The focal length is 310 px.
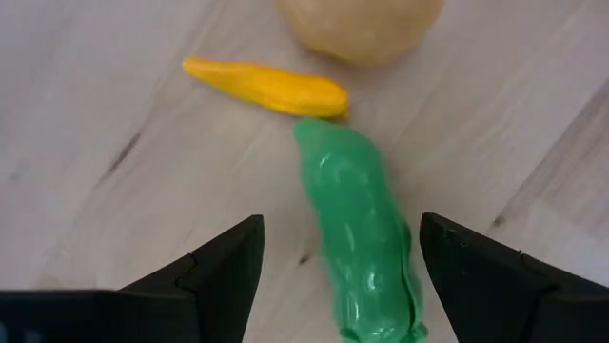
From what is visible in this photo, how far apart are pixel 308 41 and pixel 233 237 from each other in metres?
0.07

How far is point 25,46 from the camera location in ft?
0.43

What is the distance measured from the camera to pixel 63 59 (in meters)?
0.13

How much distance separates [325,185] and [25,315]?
7.6 centimetres

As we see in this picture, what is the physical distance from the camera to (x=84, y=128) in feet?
0.43

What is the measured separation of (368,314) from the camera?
0.314 ft

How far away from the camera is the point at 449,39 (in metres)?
0.11

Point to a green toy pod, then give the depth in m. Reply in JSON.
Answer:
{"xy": [366, 233], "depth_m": 0.096}

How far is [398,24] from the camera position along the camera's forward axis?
89mm

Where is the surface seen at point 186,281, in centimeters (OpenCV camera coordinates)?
(-2.6, 2.3, 6.5)

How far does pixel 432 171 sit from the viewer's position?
4.64 inches

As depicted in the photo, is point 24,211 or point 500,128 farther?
point 24,211

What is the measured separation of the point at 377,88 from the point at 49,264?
0.16 meters

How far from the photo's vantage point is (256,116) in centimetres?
12.3

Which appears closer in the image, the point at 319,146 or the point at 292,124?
the point at 319,146

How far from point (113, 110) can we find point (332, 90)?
0.306ft

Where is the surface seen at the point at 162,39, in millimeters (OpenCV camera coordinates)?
(-59, -55, 125)

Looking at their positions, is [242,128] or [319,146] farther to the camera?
[242,128]
